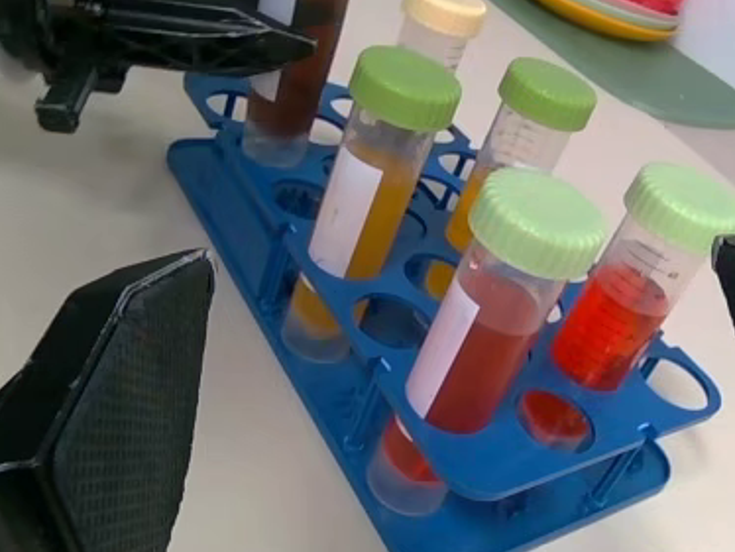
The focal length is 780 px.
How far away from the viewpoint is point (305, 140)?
1.026ft

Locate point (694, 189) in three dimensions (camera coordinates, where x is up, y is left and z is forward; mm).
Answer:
(26, -100, 232)

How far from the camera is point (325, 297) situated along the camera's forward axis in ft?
0.831

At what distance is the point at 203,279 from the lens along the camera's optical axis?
0.342ft

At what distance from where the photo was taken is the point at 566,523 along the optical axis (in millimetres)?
261

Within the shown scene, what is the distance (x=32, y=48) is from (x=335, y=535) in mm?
194

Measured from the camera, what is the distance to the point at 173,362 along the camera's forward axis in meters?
0.089

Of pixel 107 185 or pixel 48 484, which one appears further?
pixel 107 185

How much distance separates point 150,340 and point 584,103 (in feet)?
0.711

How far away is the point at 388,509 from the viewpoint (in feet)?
0.818

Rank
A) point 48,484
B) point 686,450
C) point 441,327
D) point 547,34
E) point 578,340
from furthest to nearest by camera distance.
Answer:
point 547,34 > point 686,450 > point 578,340 > point 441,327 > point 48,484

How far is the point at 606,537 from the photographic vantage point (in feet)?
0.908

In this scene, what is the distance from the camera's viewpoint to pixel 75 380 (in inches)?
2.67

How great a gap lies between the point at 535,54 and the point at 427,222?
1.373ft

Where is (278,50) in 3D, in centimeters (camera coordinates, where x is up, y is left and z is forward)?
(7.8, 3.0, 26.7)

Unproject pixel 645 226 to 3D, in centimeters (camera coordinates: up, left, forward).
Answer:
(1.5, -8.4, 23.0)

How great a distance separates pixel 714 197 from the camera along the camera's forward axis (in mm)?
233

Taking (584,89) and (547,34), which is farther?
(547,34)

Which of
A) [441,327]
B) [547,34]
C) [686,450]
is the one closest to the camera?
[441,327]

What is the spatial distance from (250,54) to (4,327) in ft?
0.413

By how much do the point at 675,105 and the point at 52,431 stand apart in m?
0.698

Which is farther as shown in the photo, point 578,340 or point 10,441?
point 578,340

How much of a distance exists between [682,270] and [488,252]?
0.270 feet
